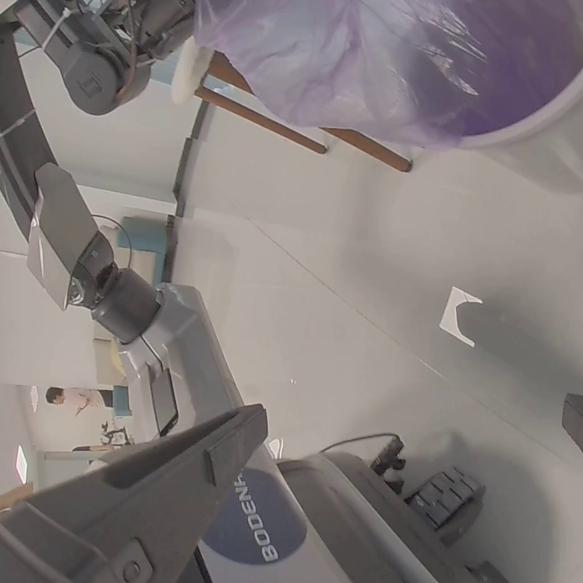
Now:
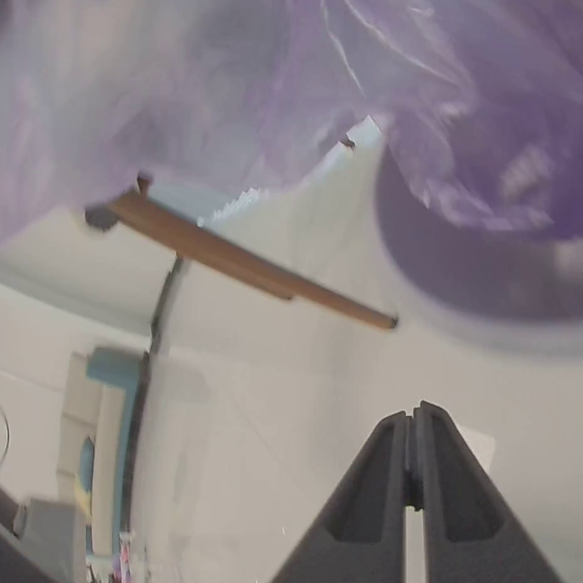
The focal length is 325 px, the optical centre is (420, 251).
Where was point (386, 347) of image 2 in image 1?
[403, 185]
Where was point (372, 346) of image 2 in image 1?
[394, 183]
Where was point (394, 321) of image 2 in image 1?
[409, 165]
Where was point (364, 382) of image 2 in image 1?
[384, 210]
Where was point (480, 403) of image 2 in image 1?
[462, 219]
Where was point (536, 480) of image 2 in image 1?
[490, 266]
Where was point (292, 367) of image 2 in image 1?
[325, 207]
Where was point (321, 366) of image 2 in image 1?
[350, 203]
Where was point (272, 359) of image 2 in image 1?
[307, 203]
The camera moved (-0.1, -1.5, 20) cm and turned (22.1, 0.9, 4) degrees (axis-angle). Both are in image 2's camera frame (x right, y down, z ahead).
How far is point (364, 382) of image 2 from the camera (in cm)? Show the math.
In image 1: (384, 210)
Lens distortion: too large to triangulate
Estimated depth ≈ 47.0 cm
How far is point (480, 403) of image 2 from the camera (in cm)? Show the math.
In image 1: (462, 219)
Lens distortion: too large to triangulate
Estimated depth ≈ 33.3 cm
